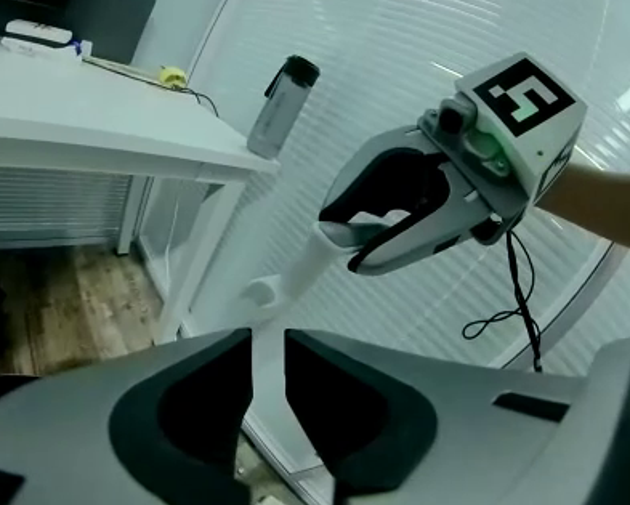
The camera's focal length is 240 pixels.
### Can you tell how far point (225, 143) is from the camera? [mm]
391 millimetres.

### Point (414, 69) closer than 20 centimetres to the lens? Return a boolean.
False

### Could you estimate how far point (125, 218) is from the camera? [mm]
808 millimetres.

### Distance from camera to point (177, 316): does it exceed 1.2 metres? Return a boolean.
False

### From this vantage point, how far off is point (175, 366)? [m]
0.071 metres.

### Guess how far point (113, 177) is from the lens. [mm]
722 millimetres.

